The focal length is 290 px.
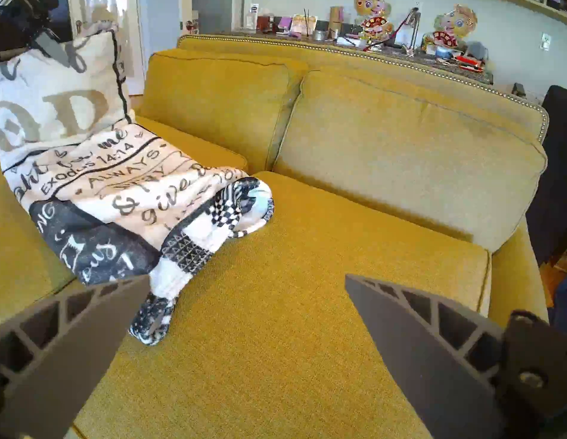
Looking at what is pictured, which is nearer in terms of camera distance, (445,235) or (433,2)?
(445,235)

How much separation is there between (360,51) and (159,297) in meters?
0.961

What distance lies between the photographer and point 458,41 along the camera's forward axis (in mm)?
1770

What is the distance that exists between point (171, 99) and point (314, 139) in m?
0.546

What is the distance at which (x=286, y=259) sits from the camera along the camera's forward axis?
479 mm

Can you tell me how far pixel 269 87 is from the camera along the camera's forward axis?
2.693ft

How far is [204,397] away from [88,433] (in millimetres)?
144

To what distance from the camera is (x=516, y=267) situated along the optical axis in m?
0.617

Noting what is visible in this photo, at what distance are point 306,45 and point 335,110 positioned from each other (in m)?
0.391

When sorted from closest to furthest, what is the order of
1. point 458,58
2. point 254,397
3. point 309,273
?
point 254,397
point 309,273
point 458,58

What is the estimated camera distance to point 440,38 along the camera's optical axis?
1.812 m

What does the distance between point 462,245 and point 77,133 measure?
821mm

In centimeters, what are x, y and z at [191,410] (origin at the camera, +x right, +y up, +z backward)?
(-9.7, -21.0, -29.6)

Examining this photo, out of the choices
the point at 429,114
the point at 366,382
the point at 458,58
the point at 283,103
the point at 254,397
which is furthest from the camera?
the point at 458,58

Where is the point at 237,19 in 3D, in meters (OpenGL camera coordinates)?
(-0.376, 1.772, -2.330)

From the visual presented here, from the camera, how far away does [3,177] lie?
570 millimetres

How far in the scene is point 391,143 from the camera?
693 mm

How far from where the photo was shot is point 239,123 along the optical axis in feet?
2.810

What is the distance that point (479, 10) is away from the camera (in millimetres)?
1605

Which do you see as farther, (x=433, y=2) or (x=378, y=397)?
(x=433, y=2)

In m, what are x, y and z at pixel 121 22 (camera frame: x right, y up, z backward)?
(-1.900, 2.357, -2.889)

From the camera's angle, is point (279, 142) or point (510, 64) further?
point (510, 64)

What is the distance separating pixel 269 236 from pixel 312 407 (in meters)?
0.277
